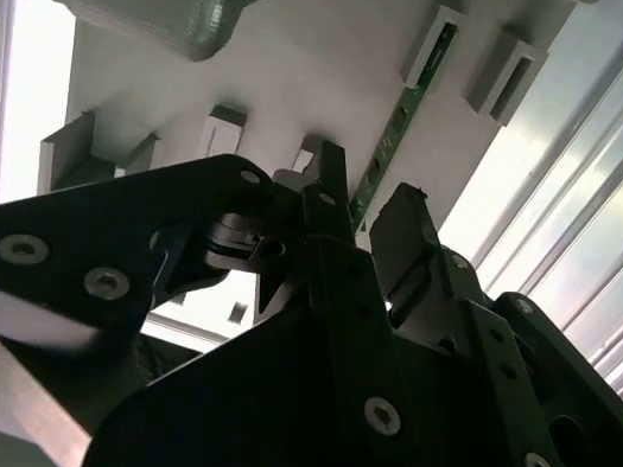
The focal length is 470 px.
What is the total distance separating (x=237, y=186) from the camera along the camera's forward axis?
0.106 m

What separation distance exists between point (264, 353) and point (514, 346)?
0.050 metres

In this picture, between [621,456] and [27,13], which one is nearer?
[621,456]

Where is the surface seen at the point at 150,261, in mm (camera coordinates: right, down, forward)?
(-27, 5, 79)

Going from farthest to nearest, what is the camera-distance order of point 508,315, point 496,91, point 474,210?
point 474,210 → point 496,91 → point 508,315

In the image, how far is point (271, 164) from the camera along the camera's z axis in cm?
24.8

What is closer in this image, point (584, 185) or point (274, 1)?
point (274, 1)

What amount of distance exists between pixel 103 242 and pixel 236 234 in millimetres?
33

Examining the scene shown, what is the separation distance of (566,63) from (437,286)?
0.167m

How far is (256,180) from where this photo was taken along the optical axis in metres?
0.113

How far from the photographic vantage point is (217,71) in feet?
0.733

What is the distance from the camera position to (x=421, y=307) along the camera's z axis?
0.380 feet

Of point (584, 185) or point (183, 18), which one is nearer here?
point (183, 18)

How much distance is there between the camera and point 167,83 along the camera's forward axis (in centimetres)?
22.9

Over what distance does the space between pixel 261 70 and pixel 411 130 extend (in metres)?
0.079

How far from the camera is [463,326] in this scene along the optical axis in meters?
0.093

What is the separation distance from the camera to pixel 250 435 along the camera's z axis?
0.065 m

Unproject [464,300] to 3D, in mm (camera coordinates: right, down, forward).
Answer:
(33, 15, 101)

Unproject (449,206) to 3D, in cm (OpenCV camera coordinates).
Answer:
(7.6, -1.5, 25.7)

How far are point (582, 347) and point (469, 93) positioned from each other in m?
0.205

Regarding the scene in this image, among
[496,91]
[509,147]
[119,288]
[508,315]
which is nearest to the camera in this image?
[119,288]

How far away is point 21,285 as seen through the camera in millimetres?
66

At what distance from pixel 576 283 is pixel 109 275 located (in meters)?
0.289
